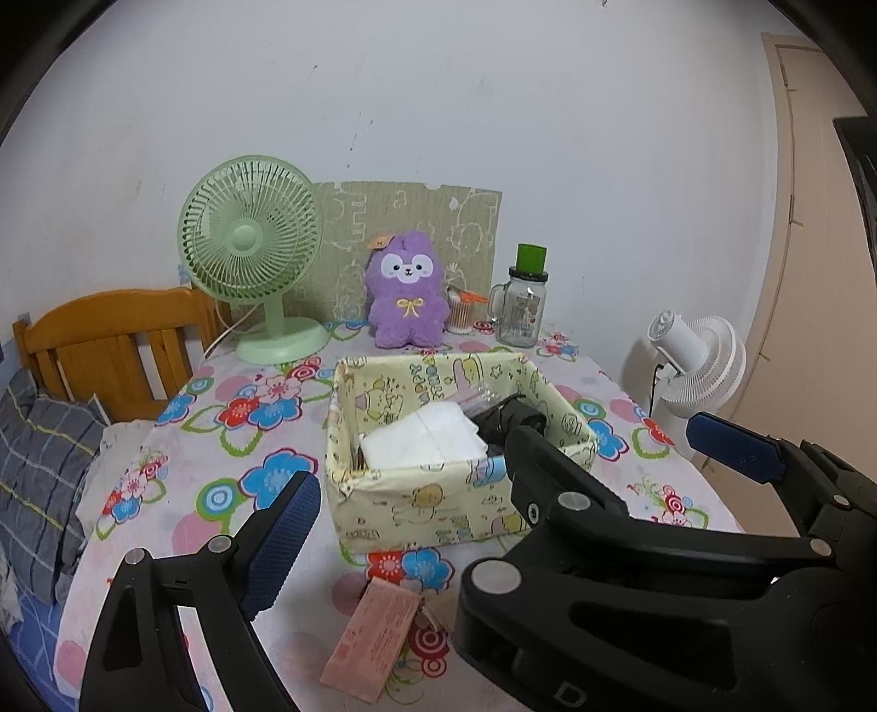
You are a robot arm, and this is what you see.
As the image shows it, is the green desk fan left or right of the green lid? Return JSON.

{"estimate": "left"}

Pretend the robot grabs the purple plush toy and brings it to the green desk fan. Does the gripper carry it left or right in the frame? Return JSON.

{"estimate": "left"}

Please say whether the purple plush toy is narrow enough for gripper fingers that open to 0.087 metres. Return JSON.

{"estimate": false}

